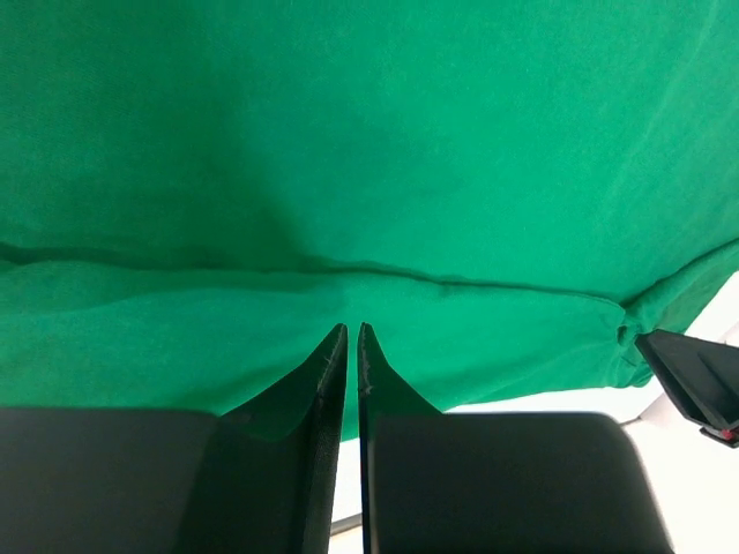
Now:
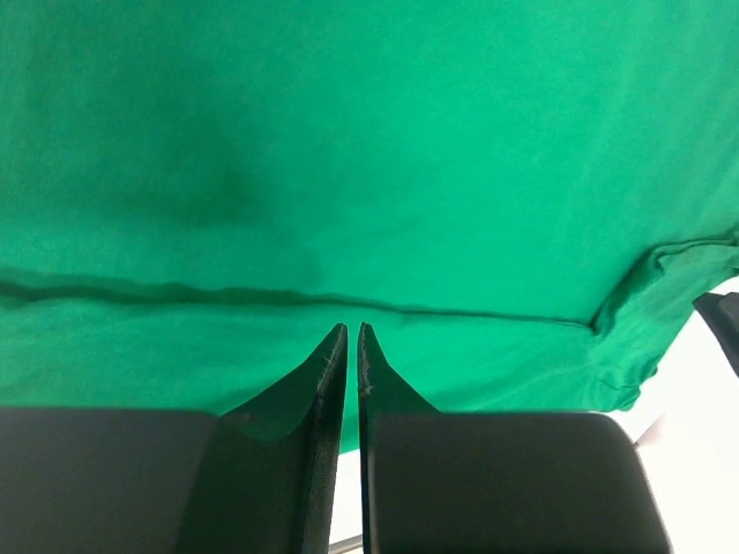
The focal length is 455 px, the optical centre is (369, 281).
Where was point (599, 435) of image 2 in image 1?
on the gripper
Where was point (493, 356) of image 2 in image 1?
[524, 330]
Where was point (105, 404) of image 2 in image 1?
[111, 381]
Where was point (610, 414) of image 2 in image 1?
[623, 389]
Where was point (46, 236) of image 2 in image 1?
[36, 183]
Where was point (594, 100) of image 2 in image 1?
[673, 45]
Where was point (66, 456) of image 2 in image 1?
on the gripper
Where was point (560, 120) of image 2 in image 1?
[633, 67]
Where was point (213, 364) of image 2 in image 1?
[231, 337]
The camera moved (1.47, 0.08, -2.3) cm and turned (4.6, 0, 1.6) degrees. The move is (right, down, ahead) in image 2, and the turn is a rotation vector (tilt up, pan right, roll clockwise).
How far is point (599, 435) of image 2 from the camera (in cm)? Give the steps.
Match in image 1: it moves with the camera, so can't triangulate
Depth: about 3.3 cm
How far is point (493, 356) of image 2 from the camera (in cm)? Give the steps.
Match in image 1: (524, 330)
Lens distortion: small
Corrected for the turn = (524, 330) rotated by (-4.6, 0, -1.6) degrees = (528, 363)
Parallax in x = 528 - 493 = 35 px
Pixels from centre = 528 - 369 = 159 px
Depth = (focal length * move right - pixels from centre * move ahead) / parallax = (455 * 1.47 - 159 * (-2.3)) / 35 = (668.85 - (-365.7)) / 35 = 1034.55 / 35 = 29.6 cm
